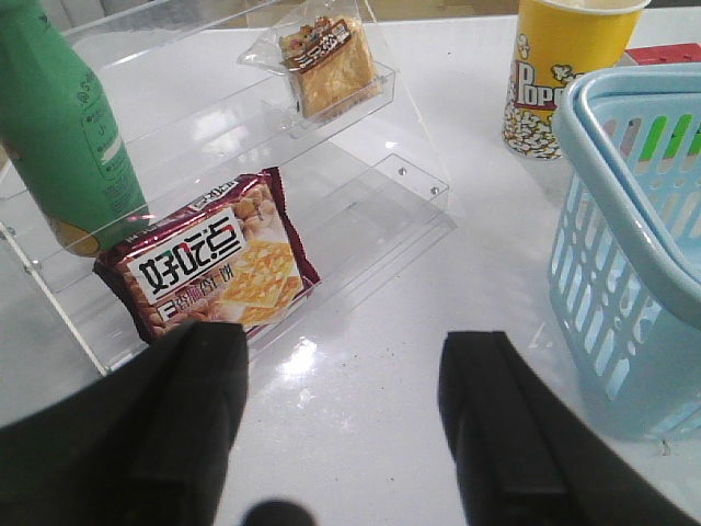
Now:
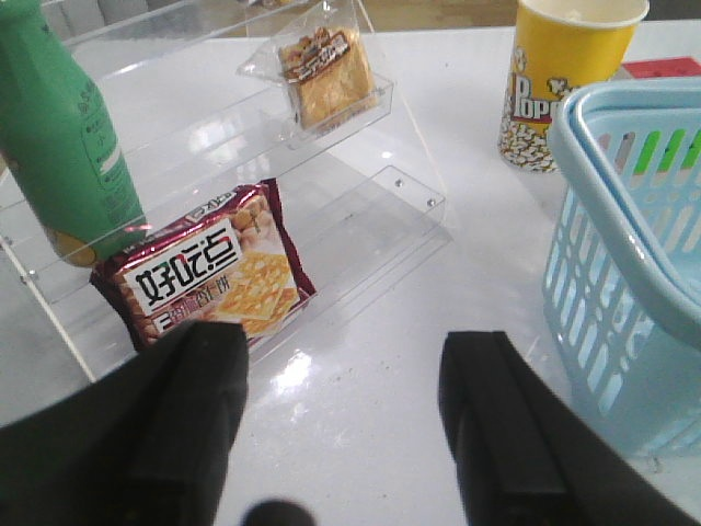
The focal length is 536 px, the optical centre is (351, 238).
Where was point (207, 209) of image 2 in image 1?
[209, 198]
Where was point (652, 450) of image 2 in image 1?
[660, 433]
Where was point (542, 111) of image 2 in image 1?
[546, 98]
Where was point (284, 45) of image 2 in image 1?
[285, 34]
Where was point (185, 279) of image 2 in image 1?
[189, 268]
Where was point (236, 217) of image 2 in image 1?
[238, 206]
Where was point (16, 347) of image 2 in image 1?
[22, 338]
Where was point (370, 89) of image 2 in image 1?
[372, 77]
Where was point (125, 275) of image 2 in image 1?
[128, 264]
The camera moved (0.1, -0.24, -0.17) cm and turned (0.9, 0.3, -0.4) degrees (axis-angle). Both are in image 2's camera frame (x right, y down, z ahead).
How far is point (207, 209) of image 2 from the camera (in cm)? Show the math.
Match in image 1: (209, 198)
Lens distortion: small
Without the rotation = (209, 198) rotated by (-0.9, -0.3, 0.4) degrees = (206, 205)
Disparity in y = 205 − 209 = -4 px, too small to triangulate
Depth by eye ≈ 39.4 cm
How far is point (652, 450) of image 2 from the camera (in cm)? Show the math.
Match in image 1: (660, 433)
Lens distortion: small
Without the rotation = (660, 433) rotated by (-0.9, -0.3, 0.4) degrees = (657, 444)
Disparity in y = 444 − 450 = -6 px, too small to triangulate
Depth by eye ≈ 37.9 cm
